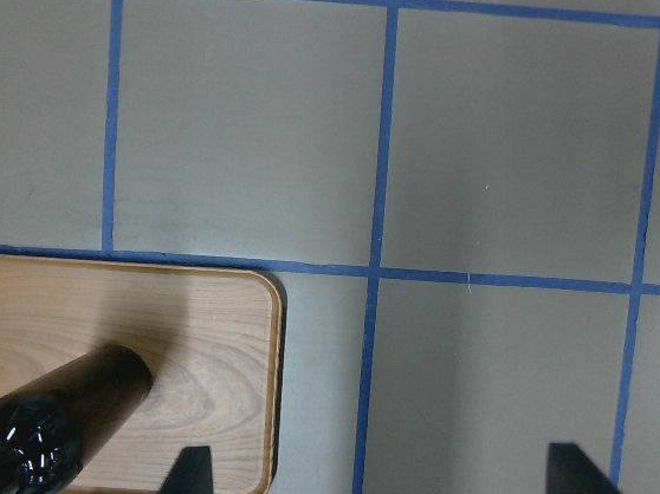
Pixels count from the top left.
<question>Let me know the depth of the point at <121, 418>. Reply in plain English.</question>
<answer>Estimated at 17.0 inches.</answer>
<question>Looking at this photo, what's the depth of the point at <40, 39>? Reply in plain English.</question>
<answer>Estimated at 19.2 inches.</answer>
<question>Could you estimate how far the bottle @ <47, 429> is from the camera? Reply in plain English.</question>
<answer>13.4 inches.</answer>
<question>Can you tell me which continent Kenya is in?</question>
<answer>Kenya is in Africa.</answer>
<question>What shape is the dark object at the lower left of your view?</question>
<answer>It is roughly cylindrical.</answer>
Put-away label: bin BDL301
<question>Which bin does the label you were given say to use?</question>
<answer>Bin BDL301</answer>
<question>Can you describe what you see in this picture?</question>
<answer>I see a dark, shiny cylindrical object over a light wooden tray, on a grey surface marked with a grid of blue lines, with dark gripper tips at the bottom edge.</answer>
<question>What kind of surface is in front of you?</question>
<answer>It is a flat grey surface divided into a grid by blue lines.</answer>
